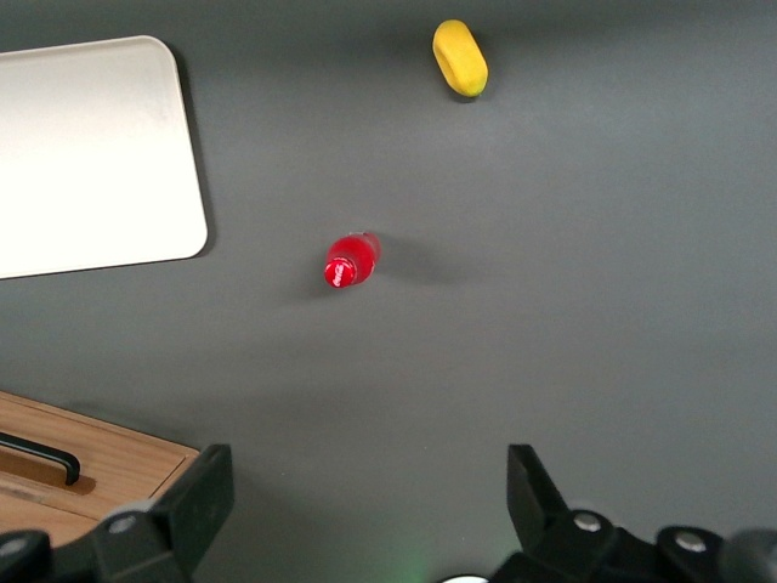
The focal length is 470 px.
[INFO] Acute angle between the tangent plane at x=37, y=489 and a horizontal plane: 89 degrees
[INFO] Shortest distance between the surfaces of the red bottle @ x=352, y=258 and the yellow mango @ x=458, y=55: 19.1 centimeters
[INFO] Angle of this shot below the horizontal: 78 degrees
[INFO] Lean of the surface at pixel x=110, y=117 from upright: 89 degrees
